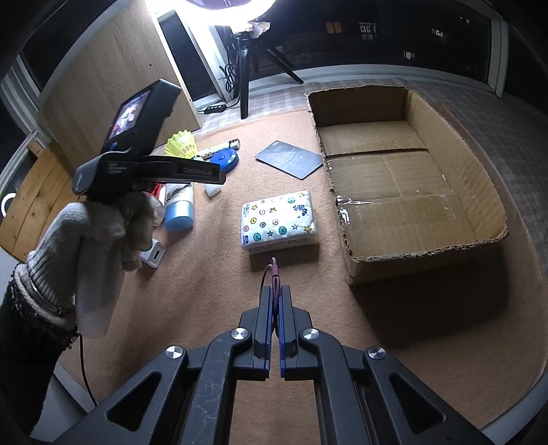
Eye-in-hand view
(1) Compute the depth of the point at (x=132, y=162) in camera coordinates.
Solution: Looks like 127 mm.
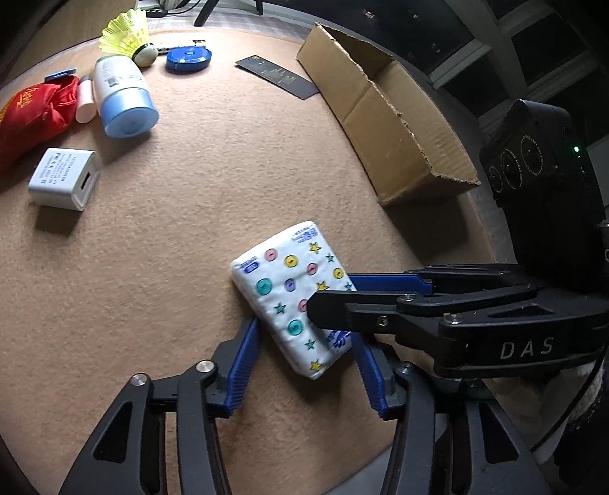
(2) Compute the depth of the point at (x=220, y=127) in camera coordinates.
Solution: Looks like 157 mm.
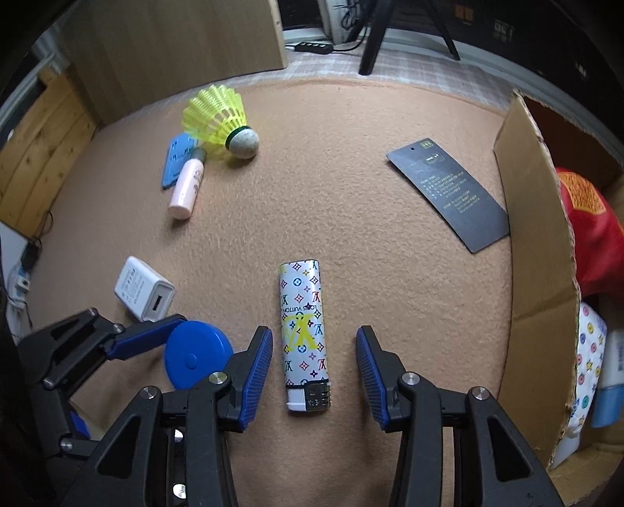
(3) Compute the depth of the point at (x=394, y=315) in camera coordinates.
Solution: Looks like 127 mm.
